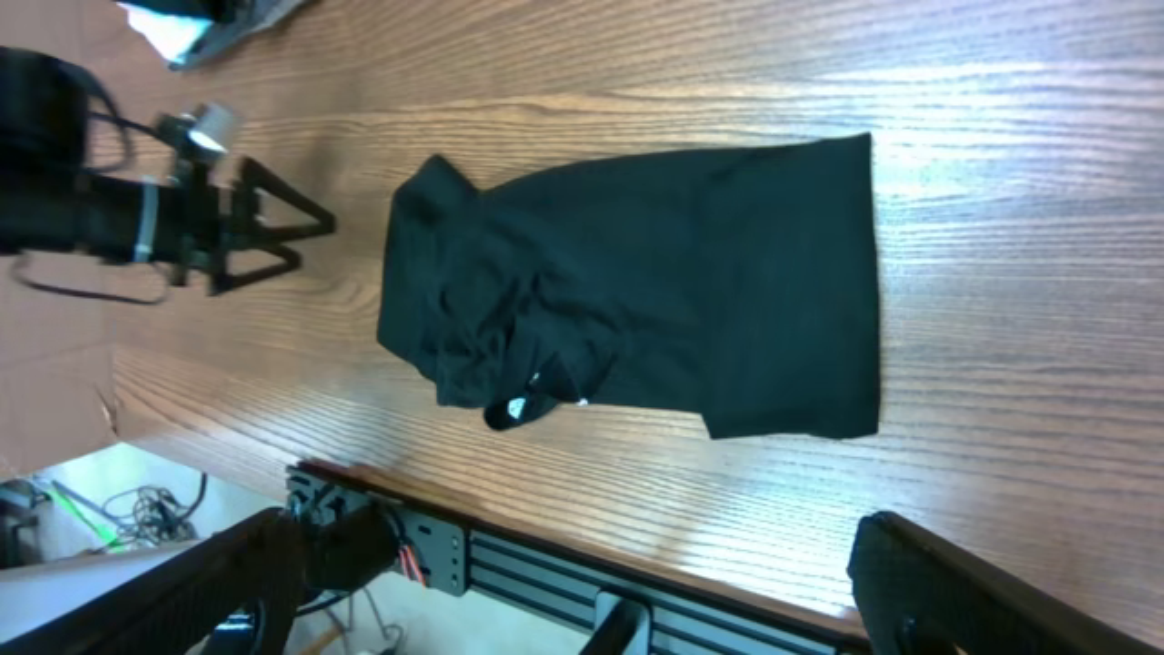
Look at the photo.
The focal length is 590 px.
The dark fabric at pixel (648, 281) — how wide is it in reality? 18.2 centimeters
